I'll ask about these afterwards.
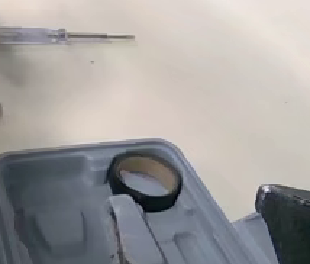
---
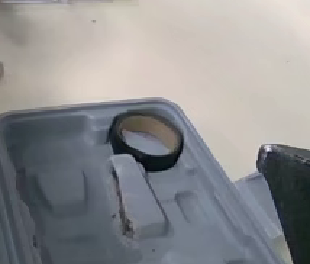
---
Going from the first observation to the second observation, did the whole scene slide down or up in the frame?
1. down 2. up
2. up

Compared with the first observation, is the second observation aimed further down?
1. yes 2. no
1. yes

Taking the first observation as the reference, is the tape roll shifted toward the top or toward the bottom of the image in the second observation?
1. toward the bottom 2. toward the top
2. toward the top

